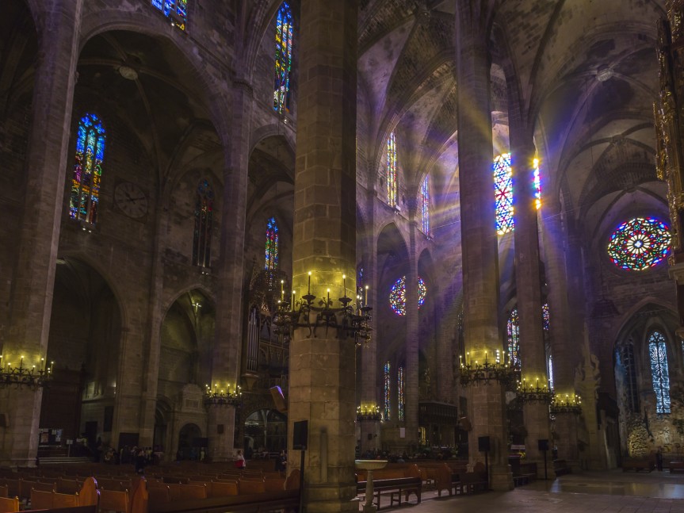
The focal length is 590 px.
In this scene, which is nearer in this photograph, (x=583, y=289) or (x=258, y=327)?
(x=258, y=327)

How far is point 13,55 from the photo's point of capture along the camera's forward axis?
68.5ft

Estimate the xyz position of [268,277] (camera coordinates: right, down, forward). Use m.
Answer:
(-3.81, 1.11, 30.54)

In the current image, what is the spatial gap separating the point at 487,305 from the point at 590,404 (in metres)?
16.4

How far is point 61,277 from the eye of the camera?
2683 centimetres

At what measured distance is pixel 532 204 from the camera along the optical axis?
923 inches

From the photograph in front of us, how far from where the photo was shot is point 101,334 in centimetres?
2694

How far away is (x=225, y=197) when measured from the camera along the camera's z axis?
22261mm

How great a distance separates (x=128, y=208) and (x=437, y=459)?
1815 centimetres

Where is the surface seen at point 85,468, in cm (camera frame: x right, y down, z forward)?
(-620, 511, 1431)

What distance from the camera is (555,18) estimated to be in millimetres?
25024

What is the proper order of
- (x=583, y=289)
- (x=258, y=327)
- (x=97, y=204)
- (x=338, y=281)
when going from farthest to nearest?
(x=583, y=289) → (x=258, y=327) → (x=97, y=204) → (x=338, y=281)

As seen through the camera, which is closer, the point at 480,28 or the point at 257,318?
the point at 480,28

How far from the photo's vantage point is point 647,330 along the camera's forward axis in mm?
38069

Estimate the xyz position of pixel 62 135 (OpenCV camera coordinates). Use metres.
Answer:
(-7.12, -3.06, 15.07)

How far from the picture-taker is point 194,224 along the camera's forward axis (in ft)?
96.6

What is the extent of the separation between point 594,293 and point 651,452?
1018cm

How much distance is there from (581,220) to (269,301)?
19.7 meters

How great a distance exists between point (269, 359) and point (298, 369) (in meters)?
21.1

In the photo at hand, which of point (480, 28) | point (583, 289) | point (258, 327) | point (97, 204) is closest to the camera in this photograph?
point (480, 28)

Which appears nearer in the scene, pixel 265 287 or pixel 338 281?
pixel 338 281

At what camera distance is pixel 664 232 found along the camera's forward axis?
123 feet

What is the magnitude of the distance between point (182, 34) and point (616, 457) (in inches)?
1255
